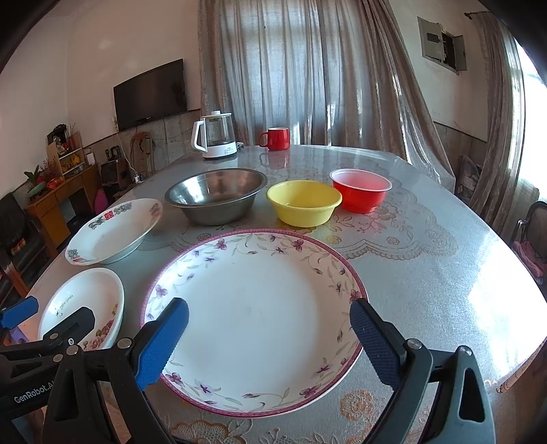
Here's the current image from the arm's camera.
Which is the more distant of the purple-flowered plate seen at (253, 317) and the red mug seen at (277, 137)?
The red mug.

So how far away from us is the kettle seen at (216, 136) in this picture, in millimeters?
~669 millimeters.

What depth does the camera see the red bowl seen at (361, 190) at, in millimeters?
~297 millimeters.

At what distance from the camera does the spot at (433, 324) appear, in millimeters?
~153 millimeters.

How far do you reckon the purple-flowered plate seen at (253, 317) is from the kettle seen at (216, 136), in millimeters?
~675 millimeters.

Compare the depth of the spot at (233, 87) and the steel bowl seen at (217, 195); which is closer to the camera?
The steel bowl seen at (217, 195).

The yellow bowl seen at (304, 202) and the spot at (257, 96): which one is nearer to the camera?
The yellow bowl seen at (304, 202).

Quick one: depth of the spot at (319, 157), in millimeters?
~654 millimeters.

